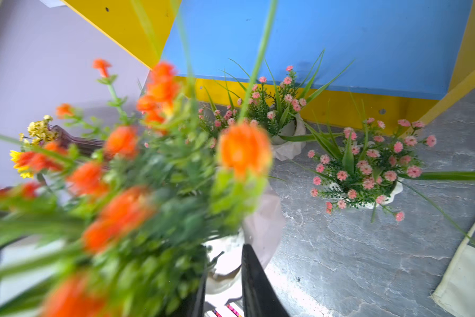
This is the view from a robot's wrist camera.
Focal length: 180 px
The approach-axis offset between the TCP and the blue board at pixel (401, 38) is 17 centimeters.
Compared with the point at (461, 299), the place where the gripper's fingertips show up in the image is higher.
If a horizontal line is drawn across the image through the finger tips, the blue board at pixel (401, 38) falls above it.
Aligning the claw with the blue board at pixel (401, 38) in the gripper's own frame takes 20 centimeters to the right and 11 centimeters up.
